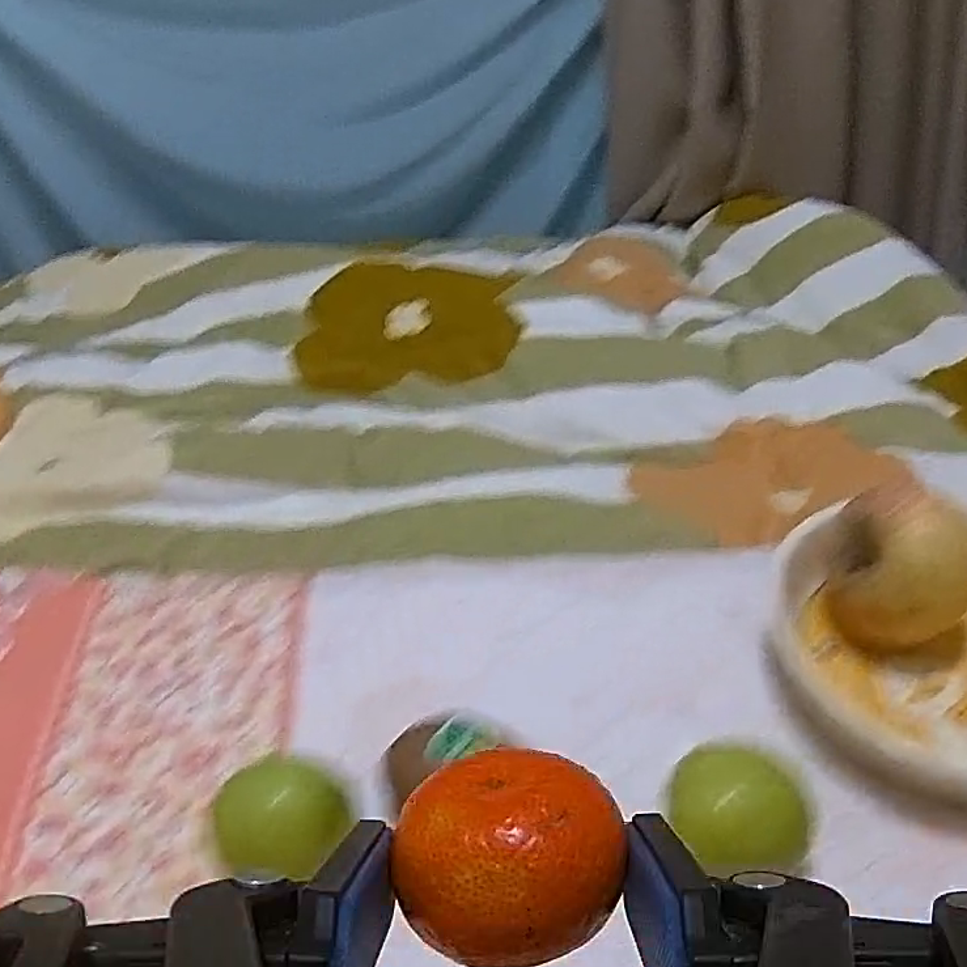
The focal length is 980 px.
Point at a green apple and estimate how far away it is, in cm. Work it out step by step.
Location: (741, 813)
Edge pixels: (666, 808), (809, 808)
Span in the image = 809 - 666 = 143 px
Physical span ≈ 4.9 cm
Distance from the camera = focal length · physical span / span in the image = 980 · 4.9 / 143 = 33.6 cm
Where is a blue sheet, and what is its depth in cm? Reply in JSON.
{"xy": [348, 63], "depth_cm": 135.6}
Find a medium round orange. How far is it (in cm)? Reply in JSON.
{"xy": [509, 855], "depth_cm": 13.8}
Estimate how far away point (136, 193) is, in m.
1.418
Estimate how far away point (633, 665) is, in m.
0.433
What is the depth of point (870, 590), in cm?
40.0
